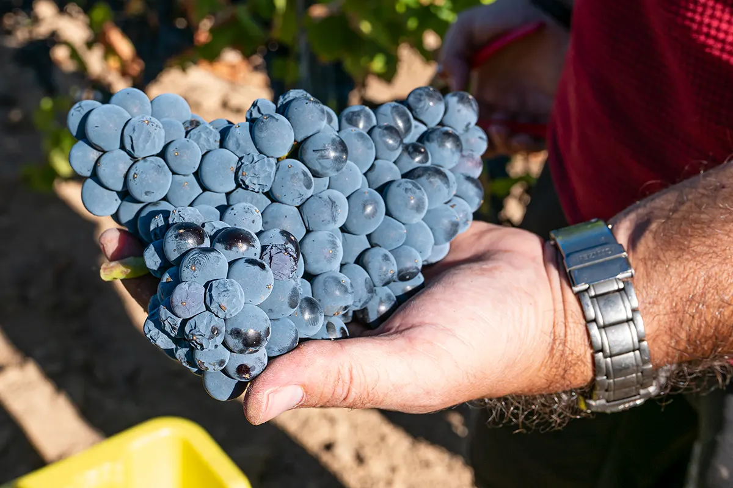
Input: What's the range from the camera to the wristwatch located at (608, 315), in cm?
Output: 36.5
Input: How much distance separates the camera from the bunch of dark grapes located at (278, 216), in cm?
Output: 34.8
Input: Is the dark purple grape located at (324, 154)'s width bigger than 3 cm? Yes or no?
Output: No.
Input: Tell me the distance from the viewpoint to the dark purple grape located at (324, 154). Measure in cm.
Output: 34.9
